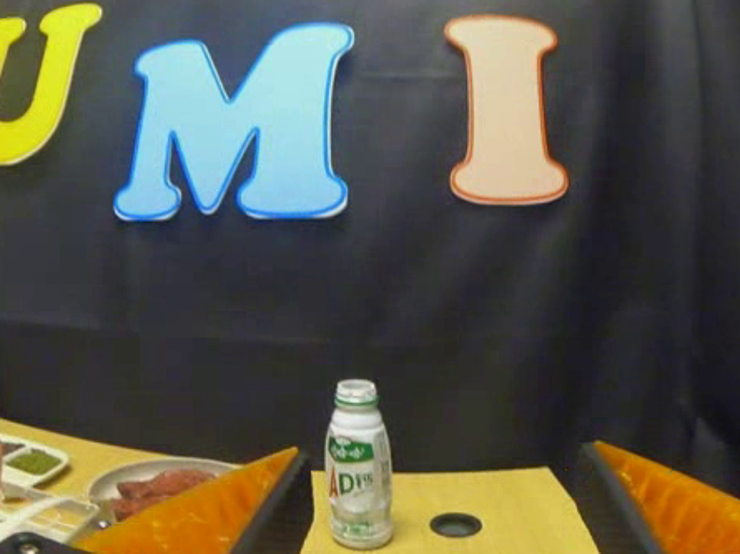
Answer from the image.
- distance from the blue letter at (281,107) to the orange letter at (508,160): 30.2 centimeters
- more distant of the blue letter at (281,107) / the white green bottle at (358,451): The blue letter
